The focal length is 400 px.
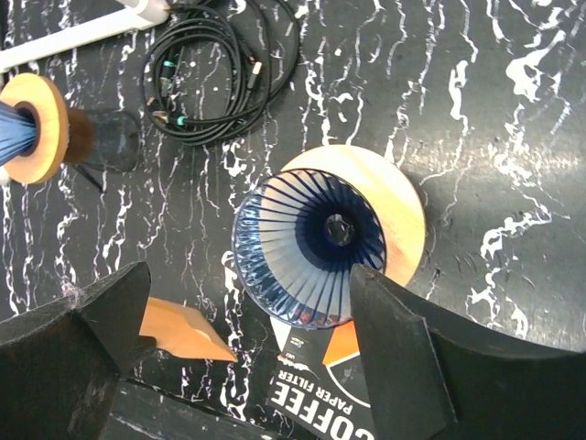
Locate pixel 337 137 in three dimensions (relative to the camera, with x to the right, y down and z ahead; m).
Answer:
(0.046, -0.087, 0.428)

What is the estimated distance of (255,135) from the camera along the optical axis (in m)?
0.47

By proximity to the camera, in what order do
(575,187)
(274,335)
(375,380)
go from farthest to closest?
(274,335)
(575,187)
(375,380)

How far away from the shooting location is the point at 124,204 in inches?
21.91

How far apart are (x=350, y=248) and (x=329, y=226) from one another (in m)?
0.03

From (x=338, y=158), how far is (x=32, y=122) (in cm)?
34.2

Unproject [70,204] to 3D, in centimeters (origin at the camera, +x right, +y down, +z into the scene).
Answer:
(-35.3, -2.4, 60.4)

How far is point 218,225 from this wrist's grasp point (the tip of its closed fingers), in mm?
355

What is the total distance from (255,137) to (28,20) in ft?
1.54

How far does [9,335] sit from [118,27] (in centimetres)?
54.7

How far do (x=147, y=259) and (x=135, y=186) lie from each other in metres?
0.10

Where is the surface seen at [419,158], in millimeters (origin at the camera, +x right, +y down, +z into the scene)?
(123, -60, 397)

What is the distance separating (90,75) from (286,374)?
0.50 meters

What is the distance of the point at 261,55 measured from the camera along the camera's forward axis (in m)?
0.46

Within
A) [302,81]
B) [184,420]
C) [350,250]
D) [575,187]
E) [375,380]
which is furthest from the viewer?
[184,420]

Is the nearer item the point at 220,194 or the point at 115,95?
the point at 220,194

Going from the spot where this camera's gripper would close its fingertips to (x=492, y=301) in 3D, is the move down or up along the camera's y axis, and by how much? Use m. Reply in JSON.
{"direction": "down", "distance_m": 0.057}

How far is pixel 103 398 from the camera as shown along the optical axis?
104mm

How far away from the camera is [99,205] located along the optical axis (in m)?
0.58

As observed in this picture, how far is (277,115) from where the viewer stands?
45.4cm

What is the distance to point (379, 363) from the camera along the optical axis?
4.46 inches

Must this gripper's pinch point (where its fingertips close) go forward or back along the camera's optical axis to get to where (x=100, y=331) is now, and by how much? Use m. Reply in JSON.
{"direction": "back", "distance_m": 0.047}

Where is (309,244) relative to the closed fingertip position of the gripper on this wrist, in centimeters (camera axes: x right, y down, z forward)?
(2.9, -0.1, 14.6)

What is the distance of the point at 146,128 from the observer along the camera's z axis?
531mm

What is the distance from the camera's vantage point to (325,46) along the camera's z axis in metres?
0.43

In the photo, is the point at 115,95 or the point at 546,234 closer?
the point at 546,234

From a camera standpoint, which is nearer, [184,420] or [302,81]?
[302,81]
